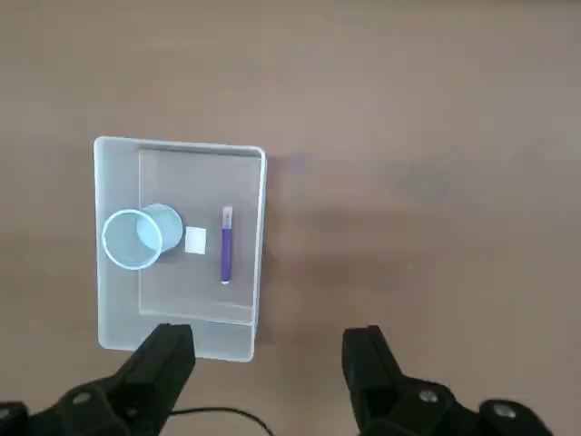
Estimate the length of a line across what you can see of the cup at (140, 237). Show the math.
Real size ≈ 12.1 cm
Endpoints: (103, 245), (182, 229)
Size in the image = √((182 − 103)² + (245 − 229)²) = 81 px
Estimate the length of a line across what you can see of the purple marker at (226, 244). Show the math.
Real size ≈ 13.3 cm
Endpoints: (226, 283), (227, 206)
Size in the image = √((227 − 226)² + (283 − 206)²) = 77 px
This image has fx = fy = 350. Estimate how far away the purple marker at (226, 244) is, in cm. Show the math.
Depth = focal length × real size ÷ size in the image = 350 × 13.3 ÷ 77 = 60.5 cm
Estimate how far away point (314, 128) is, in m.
0.57
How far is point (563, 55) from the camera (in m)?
0.53
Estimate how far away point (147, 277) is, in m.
0.62
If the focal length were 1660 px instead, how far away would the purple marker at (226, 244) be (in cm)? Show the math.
Depth = focal length × real size ÷ size in the image = 1660 × 13.3 ÷ 77 = 286.7 cm
